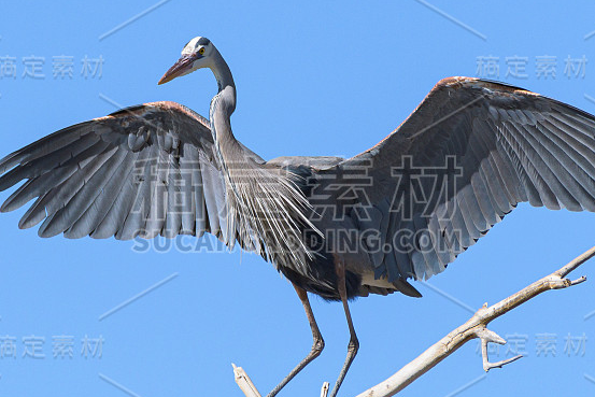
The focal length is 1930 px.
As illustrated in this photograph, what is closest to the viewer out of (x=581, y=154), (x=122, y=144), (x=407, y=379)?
(x=407, y=379)

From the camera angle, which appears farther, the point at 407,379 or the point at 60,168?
the point at 60,168

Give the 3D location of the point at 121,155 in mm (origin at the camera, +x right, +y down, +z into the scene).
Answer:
(-1484, -362, 16232)

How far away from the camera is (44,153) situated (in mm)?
15832

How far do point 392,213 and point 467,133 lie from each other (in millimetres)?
906

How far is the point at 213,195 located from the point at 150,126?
0.86 m

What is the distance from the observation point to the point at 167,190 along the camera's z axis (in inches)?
642

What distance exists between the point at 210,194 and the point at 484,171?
2.87 m

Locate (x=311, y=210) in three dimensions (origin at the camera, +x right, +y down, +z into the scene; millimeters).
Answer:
(101, 85, 13906)

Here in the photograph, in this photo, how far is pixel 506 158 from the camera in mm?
14122

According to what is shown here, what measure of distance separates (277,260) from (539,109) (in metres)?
2.25

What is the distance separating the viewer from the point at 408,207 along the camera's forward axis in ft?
47.4

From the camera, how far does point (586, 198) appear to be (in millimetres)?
13732

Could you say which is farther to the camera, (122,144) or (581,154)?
(122,144)

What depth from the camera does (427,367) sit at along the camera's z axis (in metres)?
11.3

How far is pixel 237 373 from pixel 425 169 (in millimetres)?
2043

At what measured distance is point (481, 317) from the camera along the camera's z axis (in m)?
11.0

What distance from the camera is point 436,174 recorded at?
46.8ft

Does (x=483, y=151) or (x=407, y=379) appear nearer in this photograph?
(x=407, y=379)

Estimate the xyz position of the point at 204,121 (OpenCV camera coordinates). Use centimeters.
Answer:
(-72, -60, 1506)

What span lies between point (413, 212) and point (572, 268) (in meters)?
4.02

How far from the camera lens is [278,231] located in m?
14.0

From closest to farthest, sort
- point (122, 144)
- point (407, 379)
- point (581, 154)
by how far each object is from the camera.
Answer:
point (407, 379), point (581, 154), point (122, 144)
